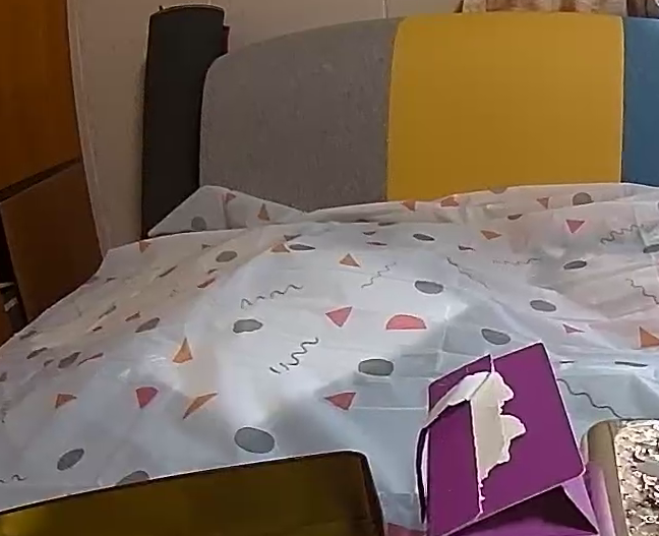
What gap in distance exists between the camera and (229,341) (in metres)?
0.581

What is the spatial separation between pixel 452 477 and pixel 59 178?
1482mm

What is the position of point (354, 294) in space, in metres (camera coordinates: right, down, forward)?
(0.026, 0.027, 0.639)

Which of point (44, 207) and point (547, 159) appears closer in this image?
point (547, 159)

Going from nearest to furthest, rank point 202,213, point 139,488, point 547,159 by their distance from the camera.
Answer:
point 139,488
point 547,159
point 202,213

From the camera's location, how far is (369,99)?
3.426ft

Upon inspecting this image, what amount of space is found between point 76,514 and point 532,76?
887 mm

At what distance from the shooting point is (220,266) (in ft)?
2.728

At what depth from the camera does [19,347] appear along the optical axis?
784 mm

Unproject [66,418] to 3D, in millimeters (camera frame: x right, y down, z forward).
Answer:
(-248, 119, 534)

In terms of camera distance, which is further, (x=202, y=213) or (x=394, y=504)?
(x=202, y=213)

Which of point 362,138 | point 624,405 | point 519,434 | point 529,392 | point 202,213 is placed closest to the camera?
point 519,434

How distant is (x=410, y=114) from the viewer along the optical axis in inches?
40.09

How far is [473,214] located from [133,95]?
3.109 ft

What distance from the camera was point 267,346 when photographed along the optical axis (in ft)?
1.865

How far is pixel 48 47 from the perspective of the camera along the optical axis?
139.0 centimetres

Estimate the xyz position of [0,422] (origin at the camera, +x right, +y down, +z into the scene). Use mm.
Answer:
(-342, 125, 563)

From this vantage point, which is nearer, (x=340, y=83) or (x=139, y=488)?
(x=139, y=488)

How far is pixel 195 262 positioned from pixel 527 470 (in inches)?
29.42

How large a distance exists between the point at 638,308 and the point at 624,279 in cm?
5.8

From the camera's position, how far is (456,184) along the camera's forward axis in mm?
999

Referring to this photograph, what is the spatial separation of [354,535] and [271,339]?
10.37 inches

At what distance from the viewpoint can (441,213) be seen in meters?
0.962
